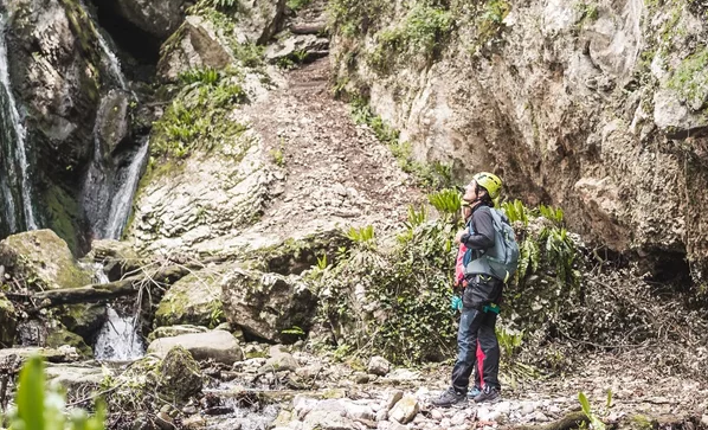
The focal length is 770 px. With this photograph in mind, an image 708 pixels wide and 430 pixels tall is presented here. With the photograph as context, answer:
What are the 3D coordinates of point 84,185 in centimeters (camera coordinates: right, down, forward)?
(-516, -54, 1563)

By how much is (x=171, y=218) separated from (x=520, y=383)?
786 centimetres

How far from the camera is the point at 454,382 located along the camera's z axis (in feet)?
21.5

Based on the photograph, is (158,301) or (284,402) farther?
(158,301)

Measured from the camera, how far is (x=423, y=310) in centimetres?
873

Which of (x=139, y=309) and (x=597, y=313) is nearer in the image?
(x=597, y=313)

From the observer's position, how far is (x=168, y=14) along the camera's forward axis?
59.6ft

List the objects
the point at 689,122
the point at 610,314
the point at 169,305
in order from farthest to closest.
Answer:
1. the point at 169,305
2. the point at 610,314
3. the point at 689,122

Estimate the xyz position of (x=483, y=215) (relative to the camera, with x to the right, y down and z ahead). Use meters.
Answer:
(1.11, 0.00, 6.48)

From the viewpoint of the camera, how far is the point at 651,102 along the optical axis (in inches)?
291

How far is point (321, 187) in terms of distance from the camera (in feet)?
43.1

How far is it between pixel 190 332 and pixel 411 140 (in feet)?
17.7

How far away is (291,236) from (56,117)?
5.99m

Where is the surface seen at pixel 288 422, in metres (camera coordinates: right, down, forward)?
(-0.49, 1.58, 5.84)

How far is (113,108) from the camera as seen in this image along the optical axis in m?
16.1

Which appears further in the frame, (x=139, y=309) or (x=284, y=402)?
(x=139, y=309)

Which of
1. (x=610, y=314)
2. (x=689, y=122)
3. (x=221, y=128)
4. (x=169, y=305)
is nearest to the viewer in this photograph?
(x=689, y=122)

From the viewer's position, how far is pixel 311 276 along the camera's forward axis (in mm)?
10332

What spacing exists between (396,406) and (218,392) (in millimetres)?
1948

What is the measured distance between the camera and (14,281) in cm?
1057

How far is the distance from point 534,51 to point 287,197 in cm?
501

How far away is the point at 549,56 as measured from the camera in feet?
31.2

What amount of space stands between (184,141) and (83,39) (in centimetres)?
324
